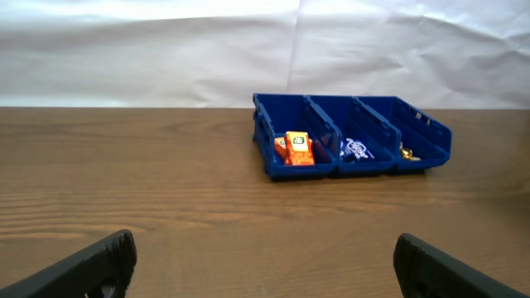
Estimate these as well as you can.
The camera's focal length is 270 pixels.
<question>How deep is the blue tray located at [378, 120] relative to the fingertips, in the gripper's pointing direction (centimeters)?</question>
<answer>35.7</answer>
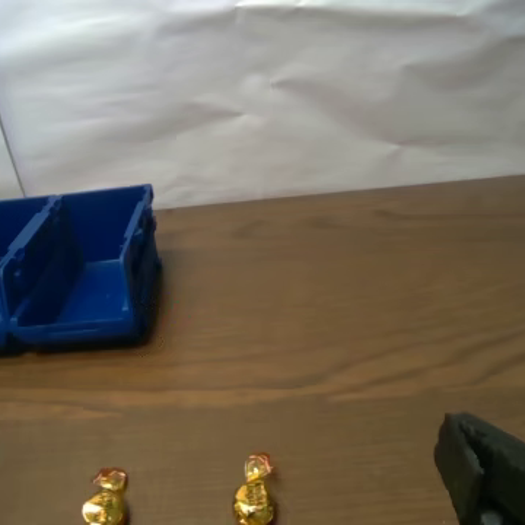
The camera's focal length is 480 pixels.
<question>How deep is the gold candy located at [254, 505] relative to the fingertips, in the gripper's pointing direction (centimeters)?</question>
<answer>8.8</answer>
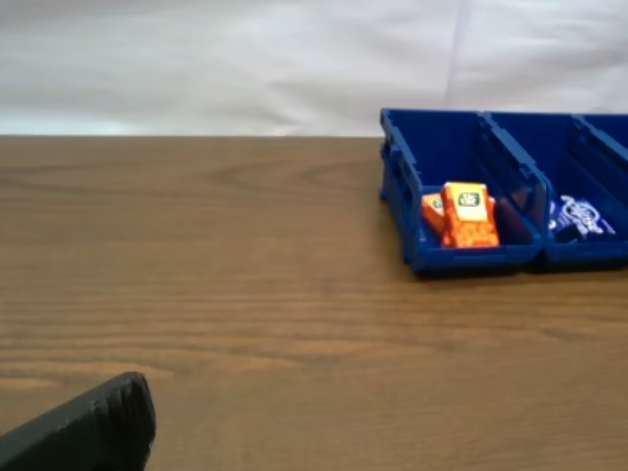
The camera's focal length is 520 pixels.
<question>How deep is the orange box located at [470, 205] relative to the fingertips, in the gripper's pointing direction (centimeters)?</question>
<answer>30.6</answer>
